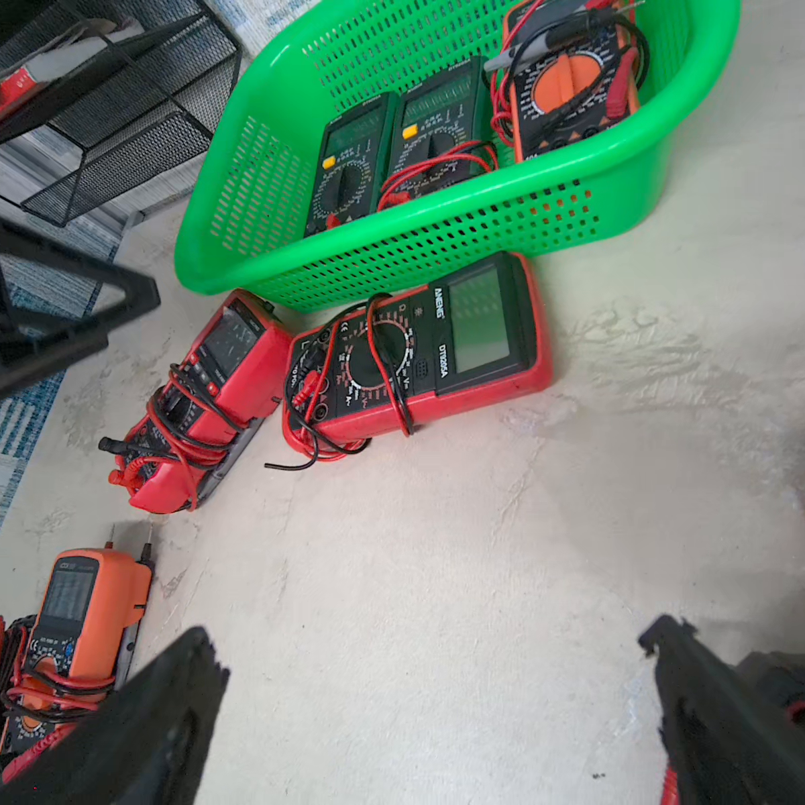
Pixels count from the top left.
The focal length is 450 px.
Tip to tip, the red-and-black multimeter at <461, 333> measures about seven inches.
The red-and-black multimeter at <461, 333> measures three inches across.
Straight-line distance, the red-and-black multimeter at <461, 333> to the basket at <357, 48>: twelve inches.
